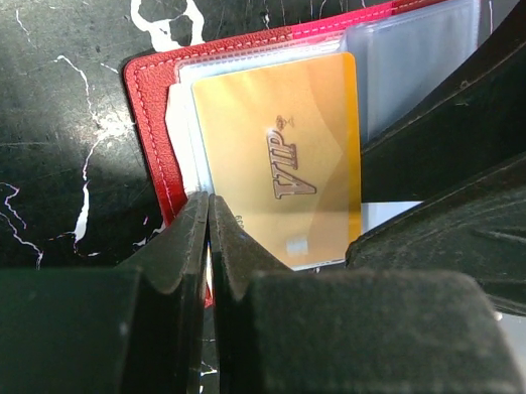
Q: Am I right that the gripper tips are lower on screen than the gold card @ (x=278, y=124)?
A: yes
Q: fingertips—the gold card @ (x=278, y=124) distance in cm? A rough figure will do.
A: 4 cm
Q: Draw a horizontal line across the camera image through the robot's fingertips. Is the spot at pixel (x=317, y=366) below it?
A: yes
